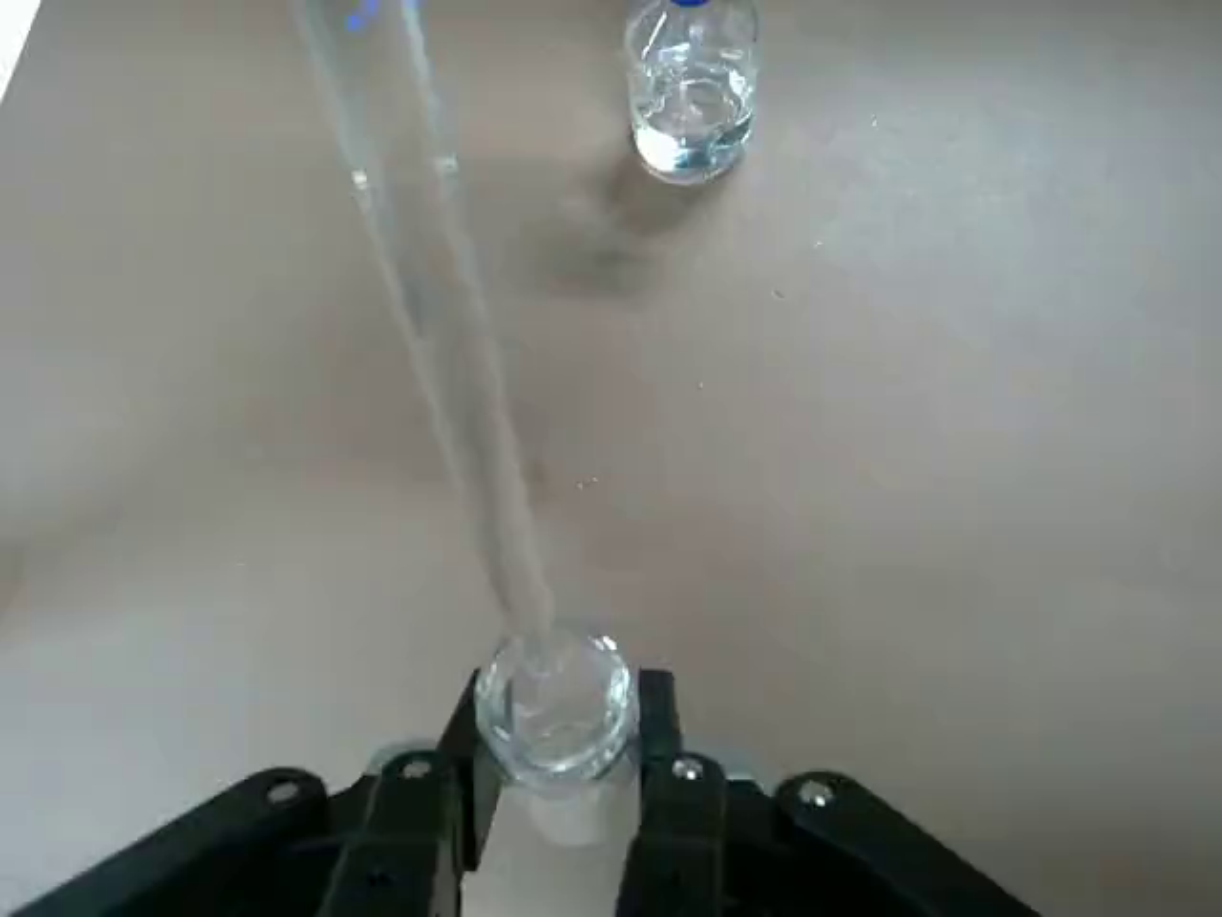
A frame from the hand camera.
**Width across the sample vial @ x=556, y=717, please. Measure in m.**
0.029 m.

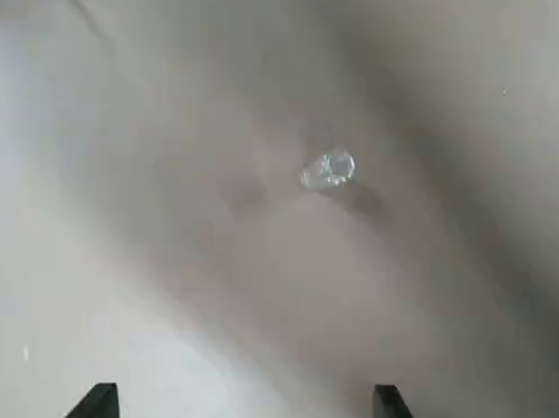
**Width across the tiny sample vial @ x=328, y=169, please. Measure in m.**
0.034 m.

